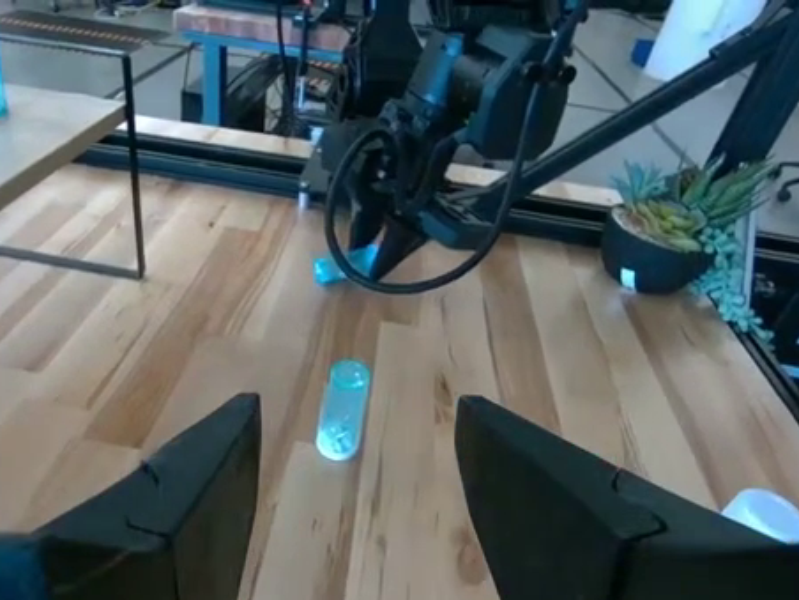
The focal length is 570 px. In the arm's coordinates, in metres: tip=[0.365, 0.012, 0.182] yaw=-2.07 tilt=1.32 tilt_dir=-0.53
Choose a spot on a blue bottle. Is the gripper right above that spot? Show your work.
Blue bottle: pixel (350, 377)
Spot straight below the gripper: below the picture
Offset right in the picture ≈ 0.020 m
Offset up in the picture ≈ 0.167 m
Picture right, in the arm's axes = (cos(yaw), sin(yaw)) = (cos(-2.07), sin(-2.07)) = (-0.479, -0.878)
Picture up, in the arm's axes = (-sin(yaw), cos(yaw)) = (0.878, -0.479)
Move = offset right × picture right + offset up × picture up = 0.020 × (-0.479, -0.878) + 0.167 × (0.878, -0.479) = (0.137, -0.098) m
Target = tip + move = (0.365, 0.012) + (0.137, -0.098) = (0.502, -0.086) m
Distance to move = √(0.137² + (-0.098)²) = 0.168 m
Lined up (within 0.02 m)? 0.168 ≥ 0.02, so no
